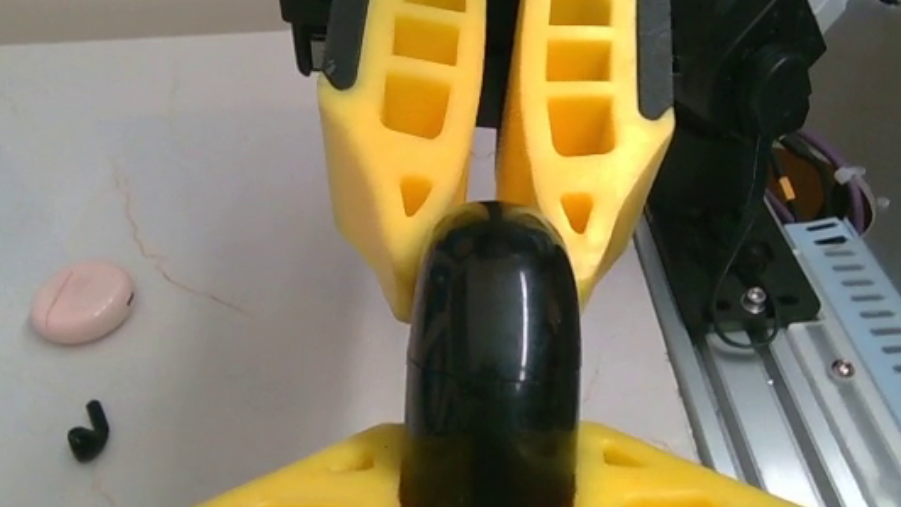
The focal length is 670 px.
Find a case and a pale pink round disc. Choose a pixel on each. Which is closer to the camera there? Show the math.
Case: pixel (493, 370), depth ≈ 6.9 cm
Pale pink round disc: pixel (83, 304), depth ≈ 33.8 cm
Depths: 6.9 < 33.8
Closer: case
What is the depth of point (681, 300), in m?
0.35
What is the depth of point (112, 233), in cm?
40.5
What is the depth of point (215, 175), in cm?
44.3
